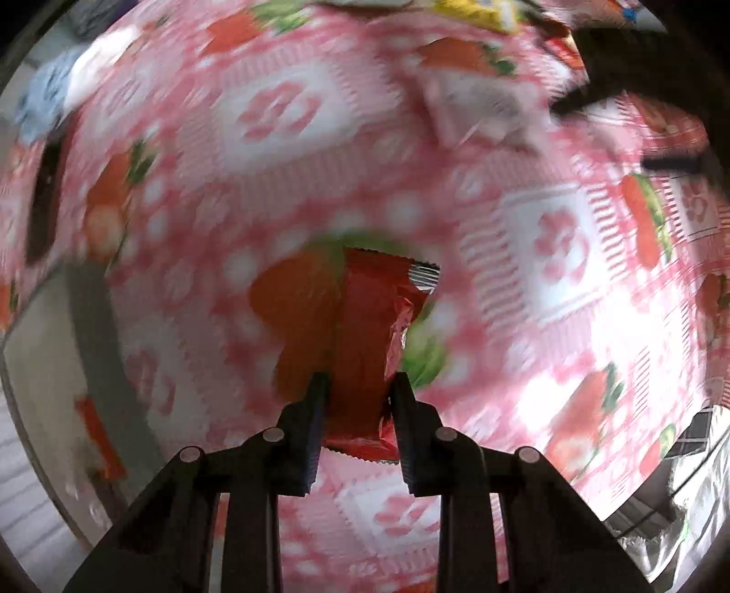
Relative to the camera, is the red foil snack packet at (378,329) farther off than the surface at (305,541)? No.
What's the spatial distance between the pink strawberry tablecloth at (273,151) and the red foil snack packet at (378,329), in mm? 101
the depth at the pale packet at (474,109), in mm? 117
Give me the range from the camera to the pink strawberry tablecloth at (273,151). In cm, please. 12.0
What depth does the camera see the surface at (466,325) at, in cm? 12.4
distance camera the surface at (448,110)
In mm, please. 118
